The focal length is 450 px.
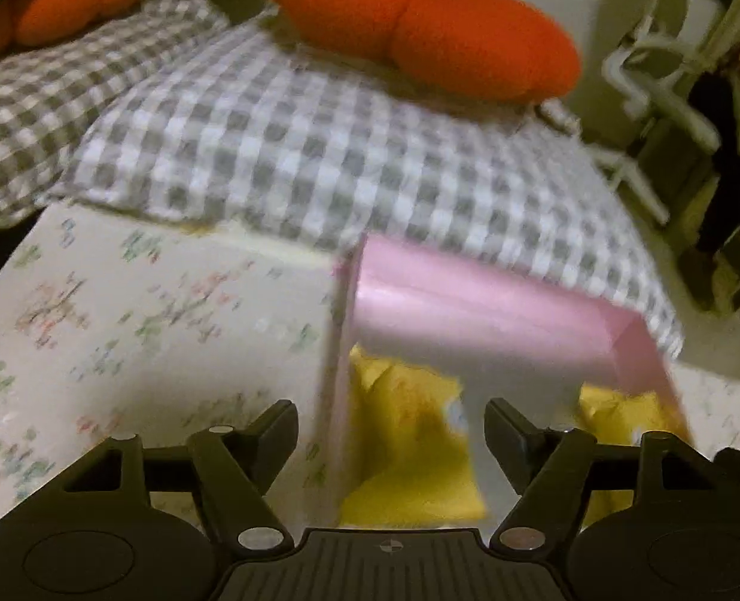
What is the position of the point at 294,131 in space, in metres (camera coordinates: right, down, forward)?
(-0.056, -0.123, 0.307)

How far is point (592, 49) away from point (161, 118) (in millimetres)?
2076

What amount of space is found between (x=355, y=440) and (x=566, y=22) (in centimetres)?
211.4

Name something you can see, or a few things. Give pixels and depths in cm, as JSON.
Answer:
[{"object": "pink box", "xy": [488, 301], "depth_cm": 33.6}, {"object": "orange plush cushion", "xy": [428, 26], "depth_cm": 32.3}, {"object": "grey checked pillow", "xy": [332, 157], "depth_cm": 31.1}, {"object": "floral tablecloth", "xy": [111, 330], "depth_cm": 23.0}, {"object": "office chair", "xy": [649, 85], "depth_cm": 122.3}]

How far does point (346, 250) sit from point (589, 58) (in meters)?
2.026

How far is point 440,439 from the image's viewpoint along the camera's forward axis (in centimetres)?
19.6

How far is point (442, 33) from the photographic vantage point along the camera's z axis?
0.325 m

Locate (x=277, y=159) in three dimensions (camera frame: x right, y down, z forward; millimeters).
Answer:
(-66, -99, 301)

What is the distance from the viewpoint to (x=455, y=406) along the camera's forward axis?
0.221m

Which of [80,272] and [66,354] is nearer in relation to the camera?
[66,354]

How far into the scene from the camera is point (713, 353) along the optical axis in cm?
106.5

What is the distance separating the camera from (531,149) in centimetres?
42.9

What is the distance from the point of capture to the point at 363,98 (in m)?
0.376

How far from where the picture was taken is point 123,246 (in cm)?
27.0

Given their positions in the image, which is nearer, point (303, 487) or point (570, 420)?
point (303, 487)

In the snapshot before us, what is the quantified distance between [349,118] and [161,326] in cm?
21.2

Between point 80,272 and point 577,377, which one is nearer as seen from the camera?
point 80,272

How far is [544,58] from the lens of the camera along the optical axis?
1.179 ft
